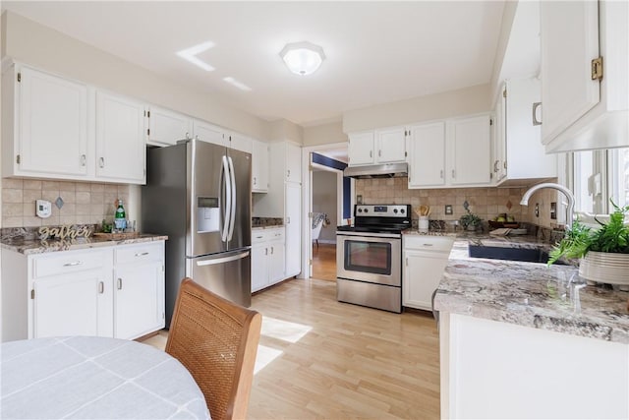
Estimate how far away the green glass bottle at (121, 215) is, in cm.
258.6
